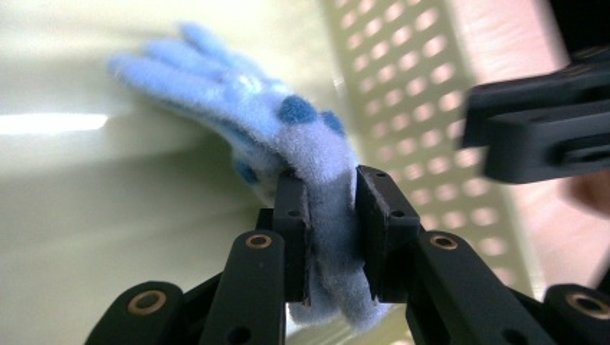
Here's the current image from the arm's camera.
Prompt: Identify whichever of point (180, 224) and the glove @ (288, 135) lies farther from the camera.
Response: point (180, 224)

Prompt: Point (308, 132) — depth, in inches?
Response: approximately 3.4 inches

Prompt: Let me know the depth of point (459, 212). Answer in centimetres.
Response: approximately 16.3 centimetres

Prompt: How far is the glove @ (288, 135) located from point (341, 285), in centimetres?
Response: approximately 4.2 centimetres

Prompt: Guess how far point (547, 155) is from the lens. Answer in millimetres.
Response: approximately 97 millimetres

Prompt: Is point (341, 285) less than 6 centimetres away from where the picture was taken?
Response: no

